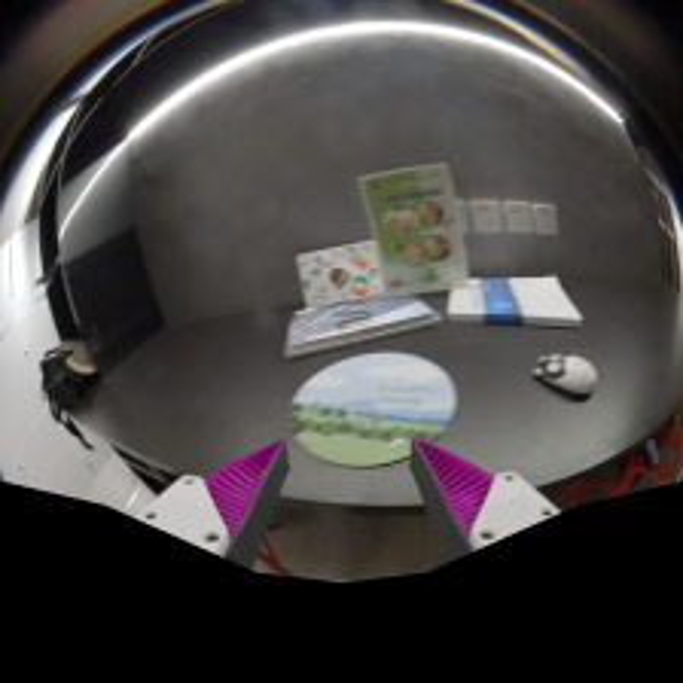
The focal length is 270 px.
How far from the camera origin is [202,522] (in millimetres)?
63

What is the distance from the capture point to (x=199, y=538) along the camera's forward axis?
0.054m

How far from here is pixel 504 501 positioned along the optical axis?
0.070 metres
